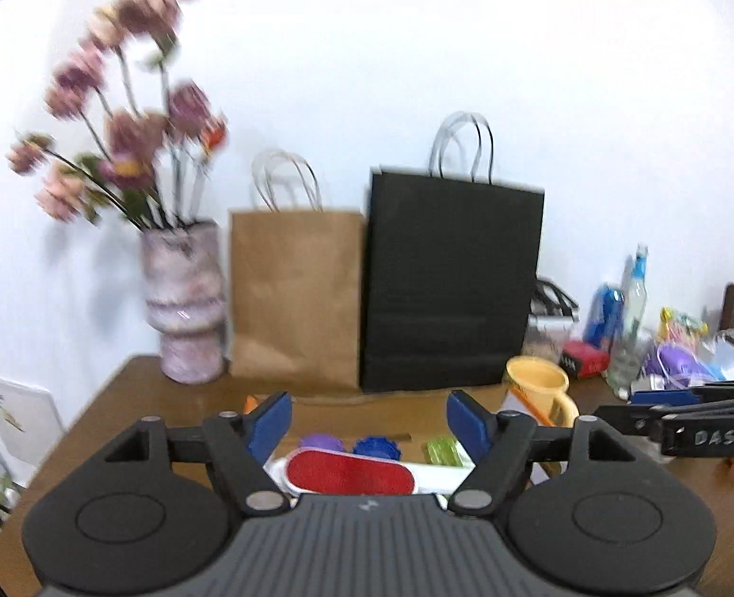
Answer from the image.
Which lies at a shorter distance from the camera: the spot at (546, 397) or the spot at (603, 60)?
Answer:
The spot at (546, 397)
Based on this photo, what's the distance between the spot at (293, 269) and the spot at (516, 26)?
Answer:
About 60.6 centimeters
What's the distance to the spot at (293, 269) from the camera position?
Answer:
About 51.9 centimeters
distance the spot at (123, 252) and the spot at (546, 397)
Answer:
About 72.9 centimeters
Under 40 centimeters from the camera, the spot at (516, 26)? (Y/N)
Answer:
N
